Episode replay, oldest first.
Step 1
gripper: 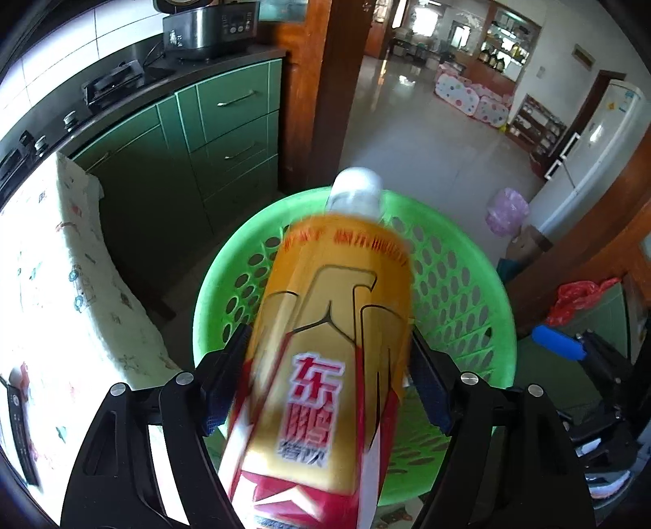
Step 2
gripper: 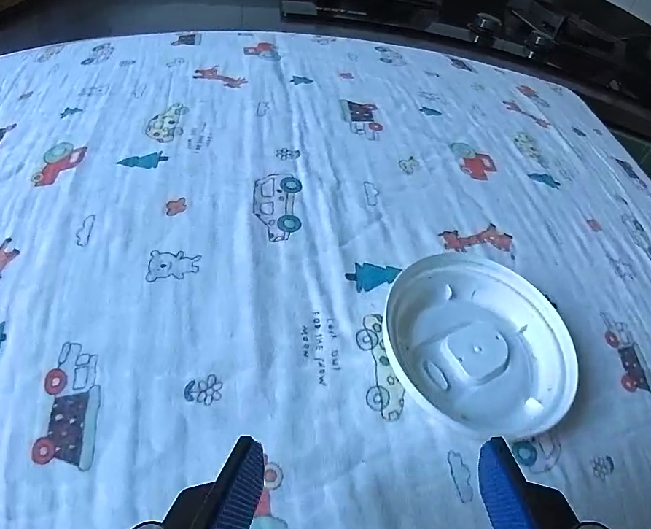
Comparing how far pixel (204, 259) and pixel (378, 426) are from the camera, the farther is pixel (204, 259).
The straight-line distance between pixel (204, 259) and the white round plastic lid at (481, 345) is 139 millimetres.
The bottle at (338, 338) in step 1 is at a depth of 80 millimetres.
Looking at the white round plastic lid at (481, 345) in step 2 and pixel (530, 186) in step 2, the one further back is pixel (530, 186) in step 2.
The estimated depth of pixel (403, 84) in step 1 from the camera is 2736 millimetres.
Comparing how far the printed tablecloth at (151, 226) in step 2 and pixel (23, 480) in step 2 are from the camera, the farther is the printed tablecloth at (151, 226) in step 2.
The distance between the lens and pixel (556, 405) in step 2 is 174 millimetres.
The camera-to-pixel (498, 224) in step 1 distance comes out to 1327 millimetres.
